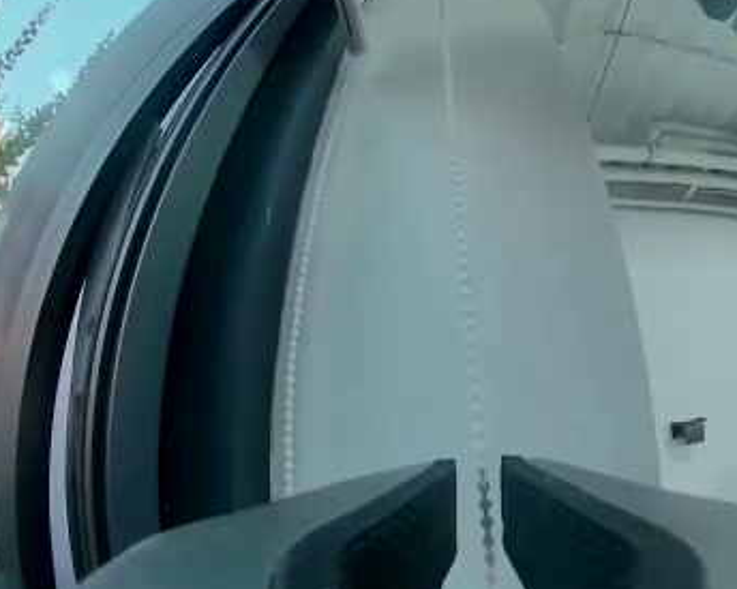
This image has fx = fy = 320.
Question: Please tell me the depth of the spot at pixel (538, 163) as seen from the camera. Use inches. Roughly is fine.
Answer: The spot at pixel (538, 163) sits about 8 inches away.

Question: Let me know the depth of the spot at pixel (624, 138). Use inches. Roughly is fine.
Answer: The spot at pixel (624, 138) sits about 59 inches away.

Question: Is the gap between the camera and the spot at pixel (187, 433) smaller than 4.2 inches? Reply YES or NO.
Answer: NO

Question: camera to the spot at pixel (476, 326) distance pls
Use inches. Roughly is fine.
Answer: Depth: 7 inches.

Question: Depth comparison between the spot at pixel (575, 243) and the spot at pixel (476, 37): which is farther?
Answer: The spot at pixel (476, 37) is deeper.

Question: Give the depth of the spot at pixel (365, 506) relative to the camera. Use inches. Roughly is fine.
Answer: Somewhere near 3 inches.

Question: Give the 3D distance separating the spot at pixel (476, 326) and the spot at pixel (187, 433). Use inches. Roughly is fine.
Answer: Just about 7 inches.

